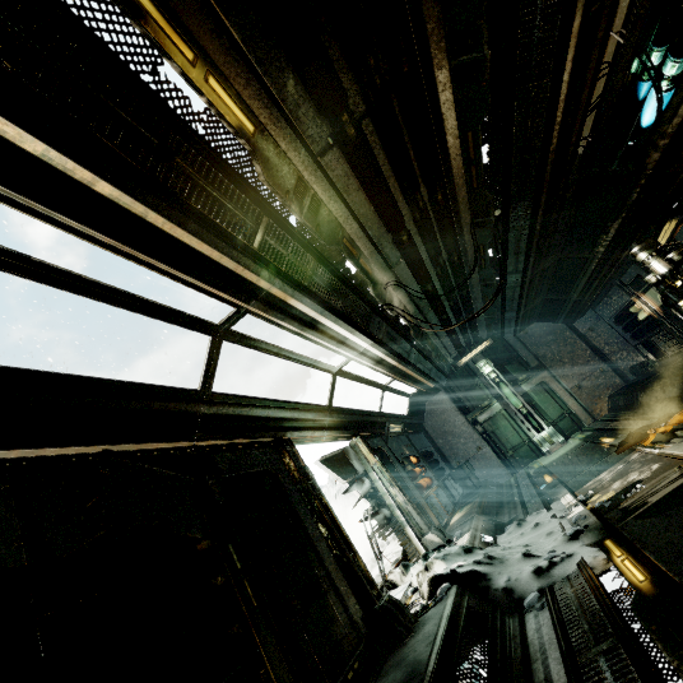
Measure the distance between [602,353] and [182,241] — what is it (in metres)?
16.8

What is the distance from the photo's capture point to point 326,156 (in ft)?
14.7

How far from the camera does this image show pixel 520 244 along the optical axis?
8.32 meters

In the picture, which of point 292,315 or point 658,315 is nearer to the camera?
point 292,315

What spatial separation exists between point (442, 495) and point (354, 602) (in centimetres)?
878

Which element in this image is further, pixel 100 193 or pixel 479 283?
pixel 479 283

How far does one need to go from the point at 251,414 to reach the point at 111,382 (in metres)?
2.19

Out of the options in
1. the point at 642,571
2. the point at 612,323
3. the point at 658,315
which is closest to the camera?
the point at 642,571

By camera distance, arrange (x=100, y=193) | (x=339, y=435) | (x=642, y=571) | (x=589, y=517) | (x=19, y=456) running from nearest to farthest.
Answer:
(x=100, y=193), (x=19, y=456), (x=642, y=571), (x=589, y=517), (x=339, y=435)

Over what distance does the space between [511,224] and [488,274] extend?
8.61 feet

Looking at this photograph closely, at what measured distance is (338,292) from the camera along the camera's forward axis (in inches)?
224

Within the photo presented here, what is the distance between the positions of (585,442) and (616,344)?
514cm

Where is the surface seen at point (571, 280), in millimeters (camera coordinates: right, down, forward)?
(6437, -1727, 11722)

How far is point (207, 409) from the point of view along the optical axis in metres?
4.41

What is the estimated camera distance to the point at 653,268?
7716mm

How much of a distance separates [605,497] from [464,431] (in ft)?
33.9

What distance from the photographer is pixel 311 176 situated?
4262 millimetres

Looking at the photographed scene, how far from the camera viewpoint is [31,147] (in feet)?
6.64

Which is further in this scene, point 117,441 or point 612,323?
point 612,323

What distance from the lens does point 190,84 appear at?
8.88 ft

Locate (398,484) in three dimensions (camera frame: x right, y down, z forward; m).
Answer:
(1.19, 3.03, 8.95)

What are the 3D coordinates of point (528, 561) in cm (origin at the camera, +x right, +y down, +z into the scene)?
(238, 280, 552)

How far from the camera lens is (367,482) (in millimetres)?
9160
